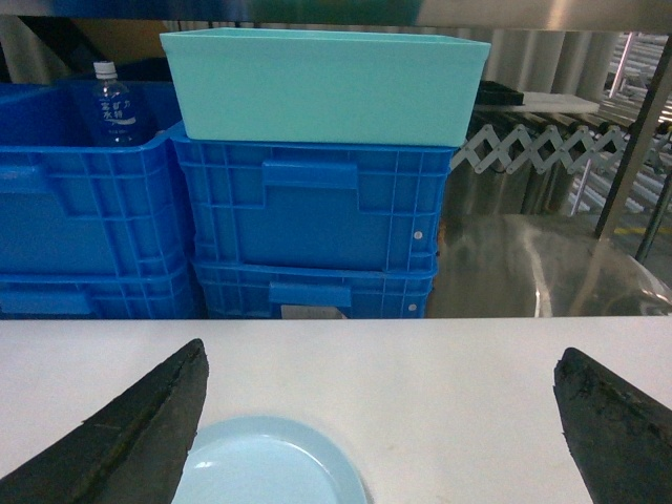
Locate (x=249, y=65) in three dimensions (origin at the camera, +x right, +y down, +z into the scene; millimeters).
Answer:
(-89, -189, 404)

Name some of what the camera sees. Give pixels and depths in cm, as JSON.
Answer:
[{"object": "turquoise box", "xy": [320, 85], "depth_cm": 41.4}, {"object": "blue tray", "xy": [267, 464], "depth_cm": 35.0}]

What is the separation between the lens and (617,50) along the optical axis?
1631 millimetres

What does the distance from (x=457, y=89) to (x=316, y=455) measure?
0.365 meters

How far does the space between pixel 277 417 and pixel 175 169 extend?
30.2 cm

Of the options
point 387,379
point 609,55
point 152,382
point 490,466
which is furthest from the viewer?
point 609,55

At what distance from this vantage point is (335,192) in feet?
1.572

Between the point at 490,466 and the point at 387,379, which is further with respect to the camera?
the point at 387,379

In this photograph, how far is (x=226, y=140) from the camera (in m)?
0.446

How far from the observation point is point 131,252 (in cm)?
48.3

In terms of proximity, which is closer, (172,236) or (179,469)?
(179,469)

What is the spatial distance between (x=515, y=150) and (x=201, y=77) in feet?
3.532

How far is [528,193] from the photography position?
183.4cm

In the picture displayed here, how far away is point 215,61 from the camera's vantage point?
15.85 inches

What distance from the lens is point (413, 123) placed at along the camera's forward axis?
0.434 meters

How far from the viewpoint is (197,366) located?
92 mm

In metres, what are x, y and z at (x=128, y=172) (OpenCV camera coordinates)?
(-0.219, -0.092, 0.433)

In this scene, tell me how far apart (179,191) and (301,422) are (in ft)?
0.992
